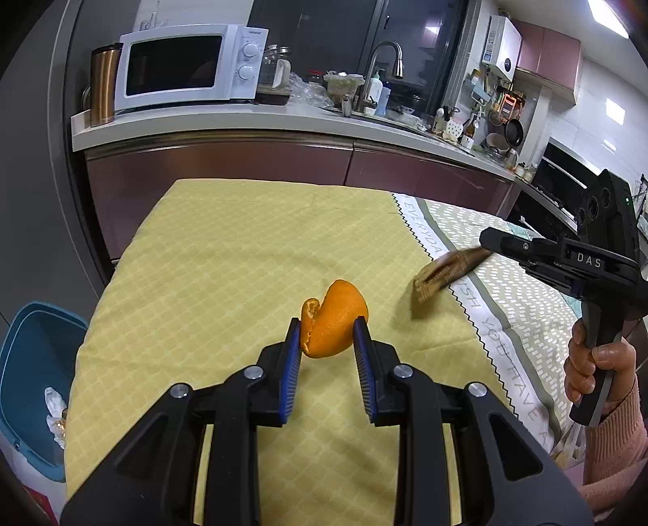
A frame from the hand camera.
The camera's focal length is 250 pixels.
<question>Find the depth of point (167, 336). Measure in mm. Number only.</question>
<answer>149</answer>
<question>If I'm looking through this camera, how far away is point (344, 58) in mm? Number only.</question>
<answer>1016</answer>
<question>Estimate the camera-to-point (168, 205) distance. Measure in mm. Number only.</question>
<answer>271</answer>
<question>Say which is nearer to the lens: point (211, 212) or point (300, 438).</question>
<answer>point (300, 438)</answer>
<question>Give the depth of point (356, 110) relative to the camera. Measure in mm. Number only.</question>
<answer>1081</answer>
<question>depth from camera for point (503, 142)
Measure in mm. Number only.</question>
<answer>1595</answer>
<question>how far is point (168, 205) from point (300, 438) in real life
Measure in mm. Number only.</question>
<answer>299</answer>
